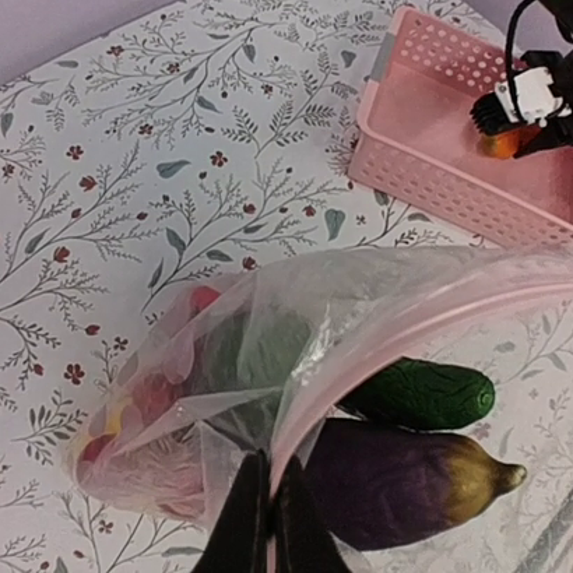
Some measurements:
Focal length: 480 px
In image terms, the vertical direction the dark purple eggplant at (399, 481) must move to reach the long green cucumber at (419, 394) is up.
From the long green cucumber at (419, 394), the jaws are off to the left as seen in the photo.
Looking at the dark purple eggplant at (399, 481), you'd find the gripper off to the left in this shot.
